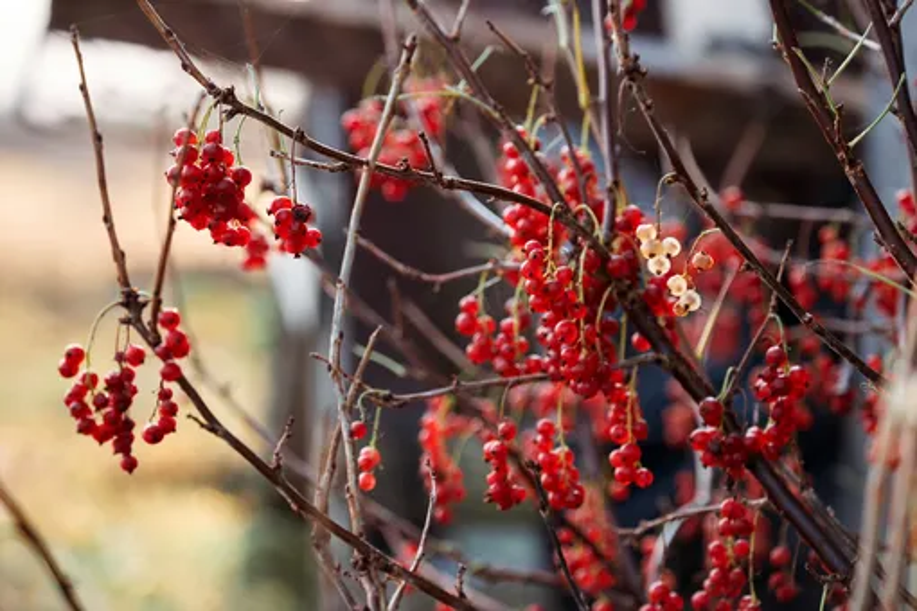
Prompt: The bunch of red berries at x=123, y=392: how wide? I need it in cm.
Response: 5.2 centimetres

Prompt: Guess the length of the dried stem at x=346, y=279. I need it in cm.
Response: 20.9 centimetres

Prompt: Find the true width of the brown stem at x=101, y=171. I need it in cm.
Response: 0.3 centimetres

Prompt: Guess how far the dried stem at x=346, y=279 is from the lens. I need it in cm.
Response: 61.5 centimetres

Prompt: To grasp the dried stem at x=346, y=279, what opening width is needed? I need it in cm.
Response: 0.4 centimetres

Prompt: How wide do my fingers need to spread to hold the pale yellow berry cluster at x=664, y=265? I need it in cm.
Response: 2.0 centimetres

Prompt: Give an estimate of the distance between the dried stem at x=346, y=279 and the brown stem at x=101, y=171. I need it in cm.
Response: 10.3 centimetres

